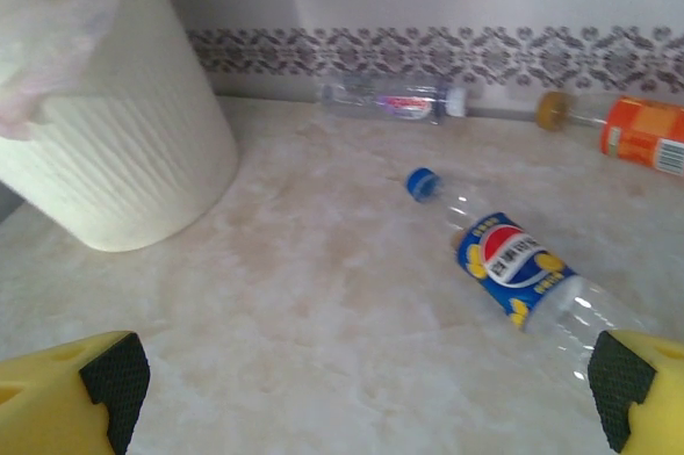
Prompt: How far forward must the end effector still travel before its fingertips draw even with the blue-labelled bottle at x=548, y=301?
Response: 0.171 m

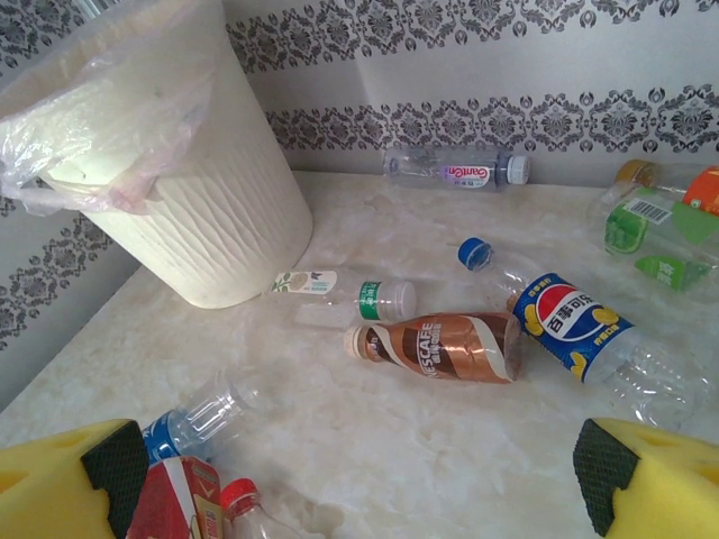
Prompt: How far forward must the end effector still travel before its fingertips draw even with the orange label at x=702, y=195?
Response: 0.295 m

